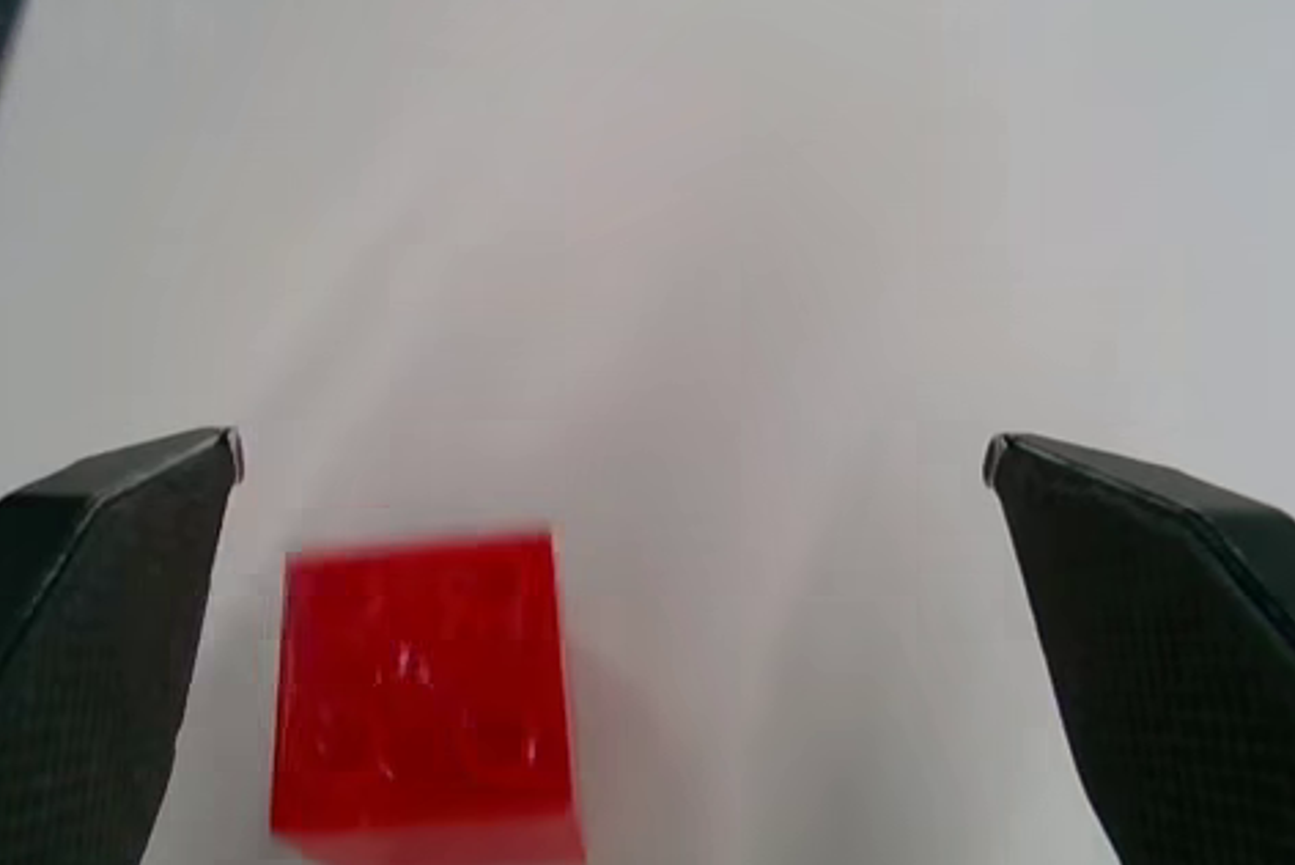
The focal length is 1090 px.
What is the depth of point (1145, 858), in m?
0.076
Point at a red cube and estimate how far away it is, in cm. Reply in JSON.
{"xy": [423, 696], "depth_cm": 11.1}
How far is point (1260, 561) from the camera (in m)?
0.068
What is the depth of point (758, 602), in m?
0.142
